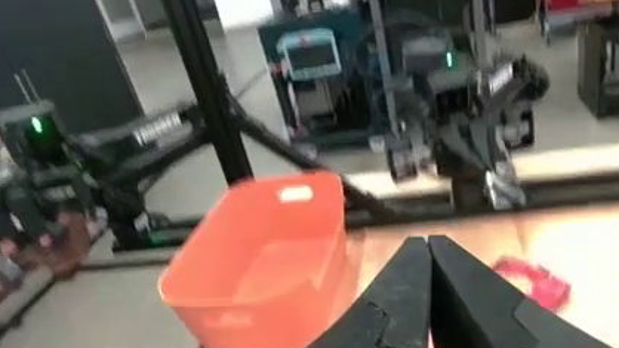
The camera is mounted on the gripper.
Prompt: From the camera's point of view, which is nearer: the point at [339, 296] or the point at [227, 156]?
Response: the point at [339, 296]

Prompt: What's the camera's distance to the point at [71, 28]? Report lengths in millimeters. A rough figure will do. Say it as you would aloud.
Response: two thousand nine hundred one millimetres

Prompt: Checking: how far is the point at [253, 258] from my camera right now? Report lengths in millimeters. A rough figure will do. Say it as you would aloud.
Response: seven hundred sixty-one millimetres

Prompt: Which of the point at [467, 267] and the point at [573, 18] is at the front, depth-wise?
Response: the point at [467, 267]

